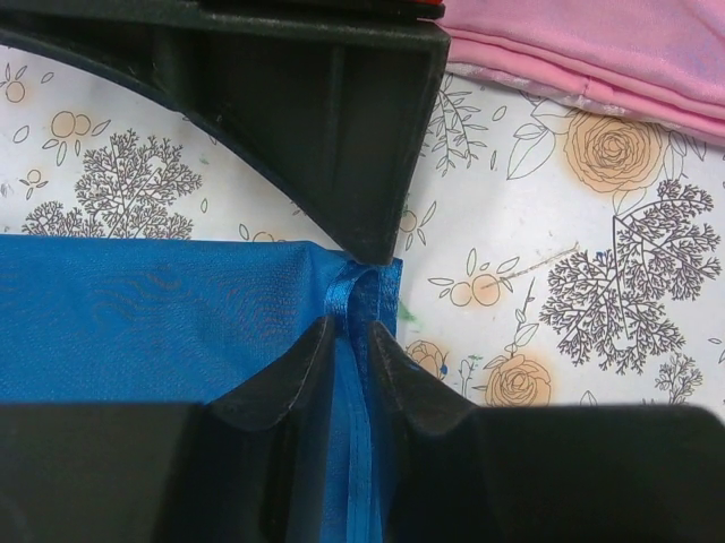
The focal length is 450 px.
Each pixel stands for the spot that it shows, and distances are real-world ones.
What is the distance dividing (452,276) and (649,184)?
3.46 inches

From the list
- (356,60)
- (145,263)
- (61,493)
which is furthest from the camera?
(145,263)

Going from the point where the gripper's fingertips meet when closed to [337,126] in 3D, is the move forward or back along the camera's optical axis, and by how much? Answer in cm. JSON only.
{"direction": "back", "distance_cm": 3.2}

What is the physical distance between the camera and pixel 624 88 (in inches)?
6.49

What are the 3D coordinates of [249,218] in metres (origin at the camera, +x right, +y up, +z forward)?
(-0.042, 0.023, 0.179)

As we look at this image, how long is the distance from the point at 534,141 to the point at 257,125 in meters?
0.115

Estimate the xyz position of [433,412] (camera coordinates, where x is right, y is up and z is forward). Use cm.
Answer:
(1.3, -2.2, 7.3)

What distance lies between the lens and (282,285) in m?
0.170

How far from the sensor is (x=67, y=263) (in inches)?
6.80

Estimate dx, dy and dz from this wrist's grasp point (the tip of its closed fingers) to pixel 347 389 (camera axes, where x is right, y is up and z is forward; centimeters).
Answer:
(-0.1, -2.6, 2.1)

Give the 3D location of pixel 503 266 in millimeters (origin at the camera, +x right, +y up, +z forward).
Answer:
(60, 4, 178)

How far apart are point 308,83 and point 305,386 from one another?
0.074 meters

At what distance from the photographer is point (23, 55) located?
0.591 ft

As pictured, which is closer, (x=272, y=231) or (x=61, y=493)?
(x=61, y=493)

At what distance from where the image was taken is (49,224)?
18.1 cm

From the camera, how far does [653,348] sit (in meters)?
0.178

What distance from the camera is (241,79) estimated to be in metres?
0.112

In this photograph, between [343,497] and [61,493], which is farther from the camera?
[343,497]

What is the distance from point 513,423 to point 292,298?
142 millimetres

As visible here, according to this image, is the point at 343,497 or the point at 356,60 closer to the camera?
the point at 356,60

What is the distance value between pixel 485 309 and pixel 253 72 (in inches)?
4.80

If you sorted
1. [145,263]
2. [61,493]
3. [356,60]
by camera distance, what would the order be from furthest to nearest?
[145,263] → [356,60] → [61,493]

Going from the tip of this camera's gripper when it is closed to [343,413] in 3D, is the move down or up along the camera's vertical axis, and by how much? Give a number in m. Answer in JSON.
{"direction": "down", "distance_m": 0.035}

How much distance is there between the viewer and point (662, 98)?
0.534 ft

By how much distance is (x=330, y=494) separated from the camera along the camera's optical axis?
0.172 m

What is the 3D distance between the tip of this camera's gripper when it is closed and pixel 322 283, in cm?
2.3

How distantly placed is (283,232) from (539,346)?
11.3cm
